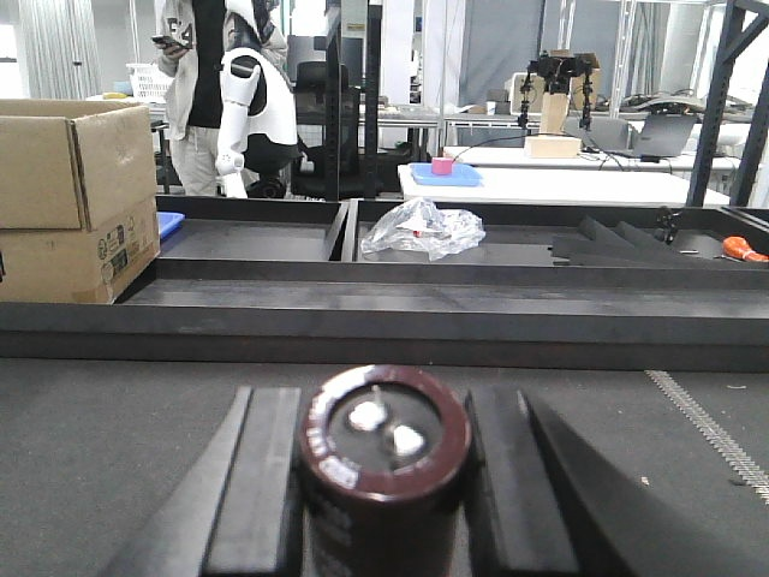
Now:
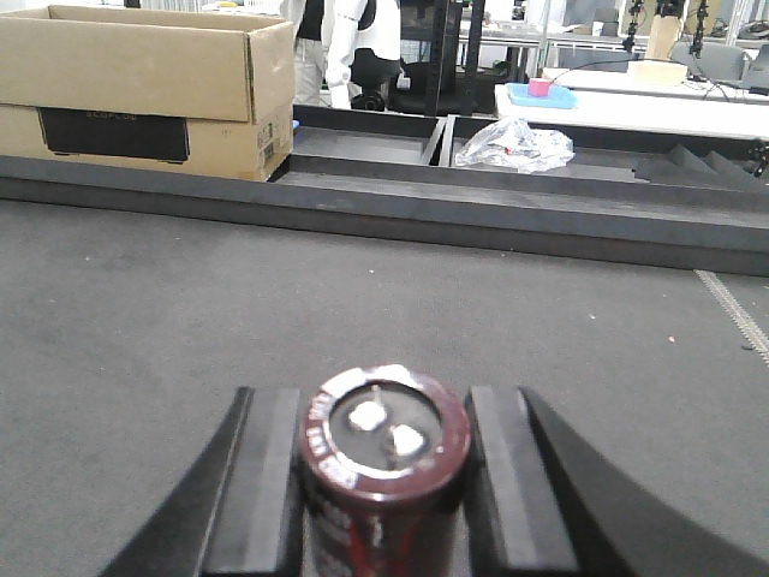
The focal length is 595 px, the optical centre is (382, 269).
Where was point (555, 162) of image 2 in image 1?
[468, 243]
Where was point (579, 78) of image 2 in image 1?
[480, 155]
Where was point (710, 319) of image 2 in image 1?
[681, 441]
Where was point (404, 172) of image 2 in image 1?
[298, 271]
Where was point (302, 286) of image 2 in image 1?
[149, 453]
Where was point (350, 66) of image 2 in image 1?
[243, 153]
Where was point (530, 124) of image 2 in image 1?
[437, 204]
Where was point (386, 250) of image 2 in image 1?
[272, 380]
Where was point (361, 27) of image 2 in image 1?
[251, 112]
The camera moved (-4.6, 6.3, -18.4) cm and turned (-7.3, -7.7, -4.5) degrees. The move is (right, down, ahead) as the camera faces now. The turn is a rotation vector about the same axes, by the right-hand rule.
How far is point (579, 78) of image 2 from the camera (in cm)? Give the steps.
In image 1: (480, 155)
Lens distortion: small
With the camera's turn undone = (480, 155) rotated by (7.3, 7.7, 4.5) degrees = (582, 81)
Shift in x = 582 - 579 = 3 px, too small to triangulate
Estimated depth ≈ 264.5 cm
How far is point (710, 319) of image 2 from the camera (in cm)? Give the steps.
In image 1: (681, 441)
Lens distortion: small
With the camera's turn undone = (681, 441) rotated by (7.3, 7.7, 4.5) degrees = (764, 398)
Shift in y = 398 - 319 = 79 px
Pixels from centre = 398 - 269 = 129 px
Depth = (focal length · move down - pixels from centre · move ahead) / shift = (595 · 6.3 - 129 · (-18.4)) / 79 = (3748.5 - (-2373.6)) / 79 = 6122.1 / 79 = 77.5 cm
